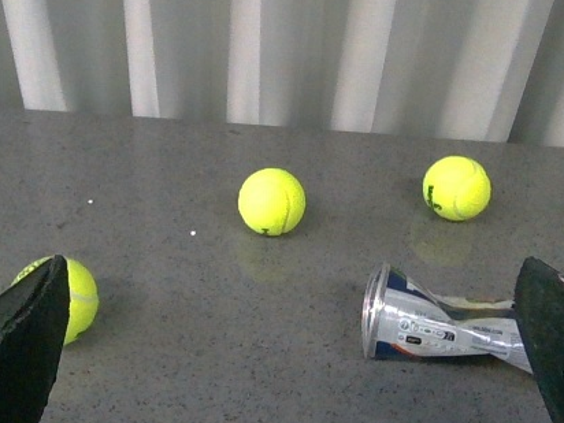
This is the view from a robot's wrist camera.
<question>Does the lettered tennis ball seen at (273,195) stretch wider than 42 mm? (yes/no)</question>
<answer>yes</answer>
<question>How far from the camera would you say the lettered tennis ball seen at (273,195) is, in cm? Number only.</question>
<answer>53</answer>
